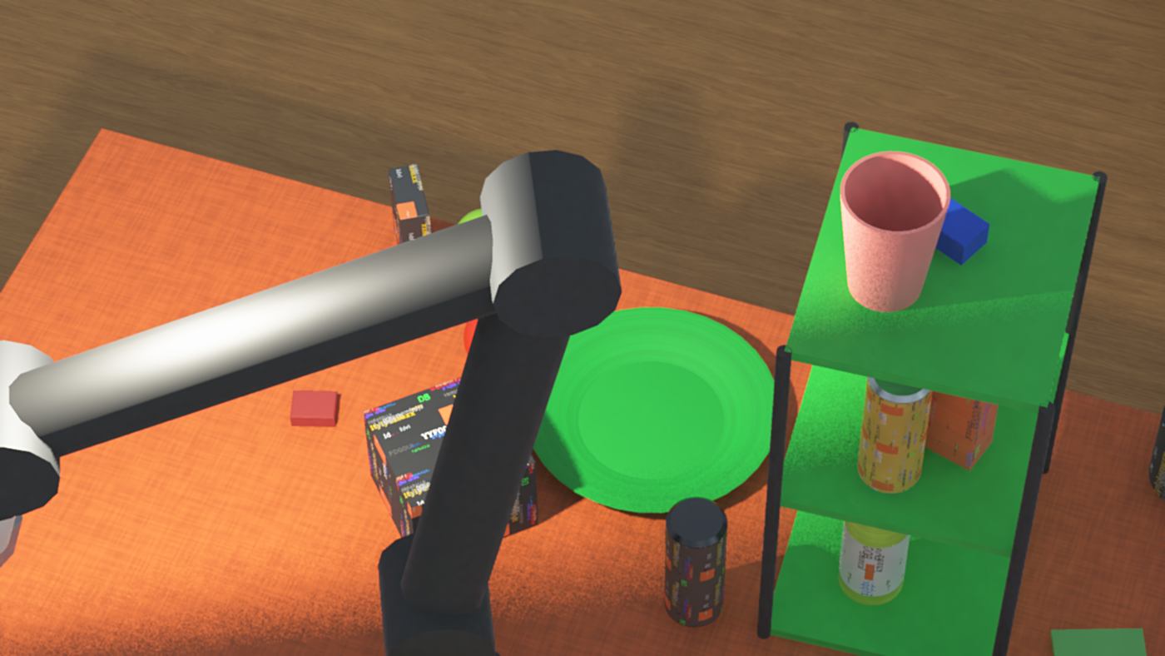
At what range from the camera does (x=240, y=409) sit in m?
2.74

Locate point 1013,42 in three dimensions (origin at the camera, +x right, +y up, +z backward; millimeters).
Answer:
(624, 412, -4220)

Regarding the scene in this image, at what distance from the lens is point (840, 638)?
8.423ft

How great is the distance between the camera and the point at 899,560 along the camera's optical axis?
2.55 meters

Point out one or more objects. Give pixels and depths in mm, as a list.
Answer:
- plate (656,410): 2730 mm

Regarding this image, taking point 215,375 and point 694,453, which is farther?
point 694,453

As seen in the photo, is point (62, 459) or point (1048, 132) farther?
point (1048, 132)

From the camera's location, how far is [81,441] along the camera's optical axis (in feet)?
7.01

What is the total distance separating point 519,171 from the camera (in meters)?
2.05

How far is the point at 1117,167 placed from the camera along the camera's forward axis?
4.07 meters

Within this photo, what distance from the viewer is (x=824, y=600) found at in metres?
2.59

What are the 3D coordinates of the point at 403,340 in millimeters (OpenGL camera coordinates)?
(-128, -9, -2079)

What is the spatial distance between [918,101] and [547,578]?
1.70m

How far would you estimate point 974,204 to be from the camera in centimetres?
235.0

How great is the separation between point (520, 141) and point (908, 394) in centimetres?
185.6

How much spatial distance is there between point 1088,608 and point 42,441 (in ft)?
3.20

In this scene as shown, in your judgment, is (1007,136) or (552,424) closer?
(552,424)

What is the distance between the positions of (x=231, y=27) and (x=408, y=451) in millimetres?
1792
